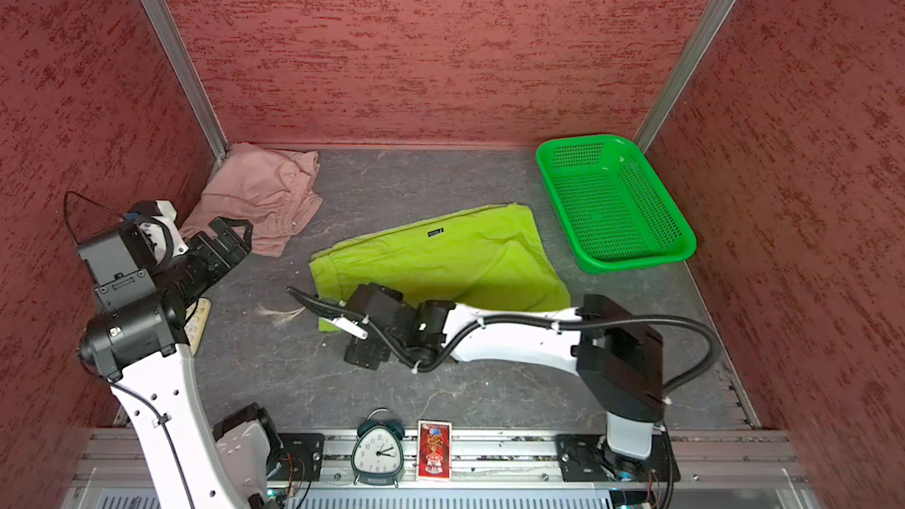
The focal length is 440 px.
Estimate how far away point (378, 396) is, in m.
0.824
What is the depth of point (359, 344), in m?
0.729
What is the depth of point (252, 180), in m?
1.115
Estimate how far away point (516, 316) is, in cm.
53.3
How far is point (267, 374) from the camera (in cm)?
84.7
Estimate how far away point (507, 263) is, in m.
0.984
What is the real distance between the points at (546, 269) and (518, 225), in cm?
13.0
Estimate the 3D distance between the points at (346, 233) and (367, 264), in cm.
12.4
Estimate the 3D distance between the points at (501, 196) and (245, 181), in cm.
65.7
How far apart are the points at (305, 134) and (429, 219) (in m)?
0.445
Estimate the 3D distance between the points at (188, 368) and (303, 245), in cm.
60.3
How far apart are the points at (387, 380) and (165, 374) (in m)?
0.504
